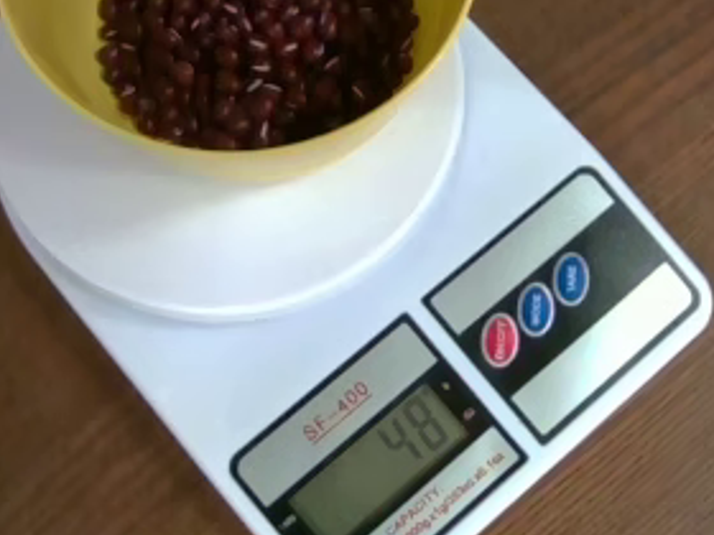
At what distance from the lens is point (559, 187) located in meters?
0.25

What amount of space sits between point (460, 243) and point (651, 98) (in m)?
0.10

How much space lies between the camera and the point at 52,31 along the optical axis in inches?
8.74

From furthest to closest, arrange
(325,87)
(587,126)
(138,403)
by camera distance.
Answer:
(587,126)
(138,403)
(325,87)

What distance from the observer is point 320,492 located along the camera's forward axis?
0.762 feet

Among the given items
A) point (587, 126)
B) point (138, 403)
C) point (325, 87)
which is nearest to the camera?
point (325, 87)

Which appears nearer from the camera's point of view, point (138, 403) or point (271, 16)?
point (271, 16)

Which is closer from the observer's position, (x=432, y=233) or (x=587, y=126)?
(x=432, y=233)

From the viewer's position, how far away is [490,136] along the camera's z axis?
25.6cm

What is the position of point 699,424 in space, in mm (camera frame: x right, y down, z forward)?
(108, 49, 254)

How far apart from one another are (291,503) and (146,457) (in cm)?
5.3

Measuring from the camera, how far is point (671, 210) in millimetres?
274

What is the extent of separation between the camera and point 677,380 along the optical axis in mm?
258

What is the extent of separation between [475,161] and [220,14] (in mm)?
86

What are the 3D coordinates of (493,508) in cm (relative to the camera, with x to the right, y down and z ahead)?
(3.9, 7.0, 23.4)

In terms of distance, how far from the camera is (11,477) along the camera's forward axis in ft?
0.83

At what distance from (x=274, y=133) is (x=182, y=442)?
0.09 metres

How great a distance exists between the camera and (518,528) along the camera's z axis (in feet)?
0.81

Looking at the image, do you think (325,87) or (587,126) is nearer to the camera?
(325,87)

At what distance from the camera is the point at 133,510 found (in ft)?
0.82

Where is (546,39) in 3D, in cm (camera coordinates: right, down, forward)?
(6.7, -7.9, 29.1)

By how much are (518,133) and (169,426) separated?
0.14m

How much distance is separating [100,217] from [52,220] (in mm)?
14
